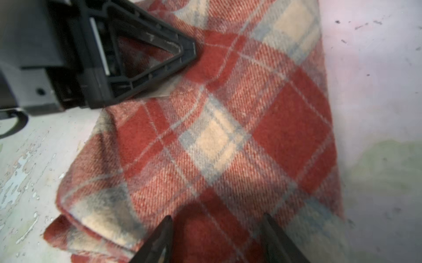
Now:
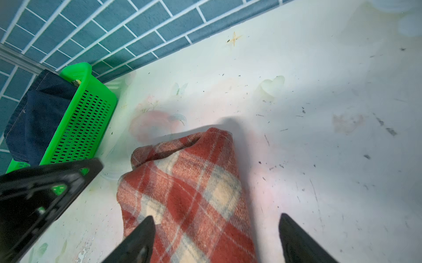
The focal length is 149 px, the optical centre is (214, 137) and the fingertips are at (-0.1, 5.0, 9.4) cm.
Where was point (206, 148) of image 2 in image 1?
out of view
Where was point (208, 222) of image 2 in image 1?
[257, 74]
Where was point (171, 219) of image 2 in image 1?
[188, 86]
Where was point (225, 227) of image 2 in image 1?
[292, 74]
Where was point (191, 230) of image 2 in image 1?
[223, 93]
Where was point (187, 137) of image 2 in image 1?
out of view
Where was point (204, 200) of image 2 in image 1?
[252, 42]
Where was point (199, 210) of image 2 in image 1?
[240, 63]
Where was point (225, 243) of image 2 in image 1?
[289, 98]
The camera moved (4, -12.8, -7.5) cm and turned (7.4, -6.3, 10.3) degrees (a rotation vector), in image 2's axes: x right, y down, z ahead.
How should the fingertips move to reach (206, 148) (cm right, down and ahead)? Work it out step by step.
Same point in image 1: out of view, so can't triangulate
Depth by eye ≈ 18.8 cm
Right of the camera = (x - centre x) * depth / focal length = (206 - 214) * 18.8 / 149 = -1.0 cm
Down from the camera = (y - centre y) * depth / focal length = (148 - 137) * 18.8 / 149 = 1.4 cm
Offset = (right, down, depth) - fingertips = (-1.0, 1.4, 18.8) - (-0.1, 5.0, 9.4) = (-0.9, -3.6, 9.4) cm
Between the fingers? no
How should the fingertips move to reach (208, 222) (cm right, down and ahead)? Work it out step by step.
Same point in image 1: (257, 74)
Lens distortion: small
Corrected for the turn = (257, 74) rotated by (-7.4, 6.3, -10.3) degrees = (262, 86)
Shift in y = 86 - 222 = -136 px
Pixels from centre = 86 - 137 = -51 px
Depth = (focal length * move down - pixels from centre * move ahead) / shift = (149 * (-12.8) - (-51) * (-7.5)) / (-136) = (-1907.2 - 382.5) / (-136) = -2289.7 / (-136) = 16.8 cm
Right of the camera ≈ -0.7 cm
Down from the camera ≈ 9.1 cm
Offset = (right, down, depth) - fingertips = (-0.7, 9.1, 16.8) - (-0.1, 5.0, 9.4) = (-0.6, 4.1, 7.4) cm
Between the fingers? no
